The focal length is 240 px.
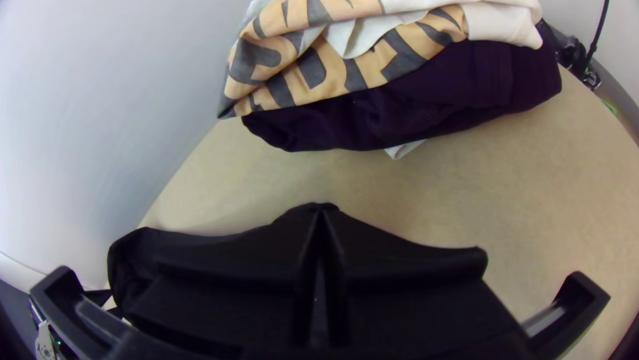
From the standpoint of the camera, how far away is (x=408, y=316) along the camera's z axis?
0.115ft

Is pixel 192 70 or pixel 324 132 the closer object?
pixel 324 132

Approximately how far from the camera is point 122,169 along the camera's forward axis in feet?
1.421

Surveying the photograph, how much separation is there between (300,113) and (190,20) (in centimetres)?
33.3

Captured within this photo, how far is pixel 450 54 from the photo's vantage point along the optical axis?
0.466 feet

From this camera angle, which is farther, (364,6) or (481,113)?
(481,113)

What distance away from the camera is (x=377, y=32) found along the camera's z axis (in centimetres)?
13.8

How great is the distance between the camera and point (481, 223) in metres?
0.165

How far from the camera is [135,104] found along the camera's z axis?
0.360 meters

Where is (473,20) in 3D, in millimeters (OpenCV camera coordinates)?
(103, -102, 105)

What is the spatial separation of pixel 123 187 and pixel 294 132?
1.804 feet

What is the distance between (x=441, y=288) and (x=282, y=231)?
47mm

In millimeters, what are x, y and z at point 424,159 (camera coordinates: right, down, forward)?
(98, -17, 205)

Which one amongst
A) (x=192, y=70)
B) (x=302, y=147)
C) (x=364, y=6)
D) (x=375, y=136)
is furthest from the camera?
(x=192, y=70)

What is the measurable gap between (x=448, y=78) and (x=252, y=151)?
25.4cm

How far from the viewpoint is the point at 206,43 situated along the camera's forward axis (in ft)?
1.181

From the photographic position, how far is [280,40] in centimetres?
14.3

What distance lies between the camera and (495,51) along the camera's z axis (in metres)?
0.123

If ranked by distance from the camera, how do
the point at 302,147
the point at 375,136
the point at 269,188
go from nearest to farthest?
the point at 375,136, the point at 302,147, the point at 269,188

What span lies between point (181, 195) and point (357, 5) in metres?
0.390

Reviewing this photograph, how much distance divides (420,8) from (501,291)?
0.735ft

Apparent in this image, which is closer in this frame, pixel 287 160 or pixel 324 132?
pixel 324 132

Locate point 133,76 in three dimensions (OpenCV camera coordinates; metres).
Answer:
(-0.364, -0.185, 0.316)
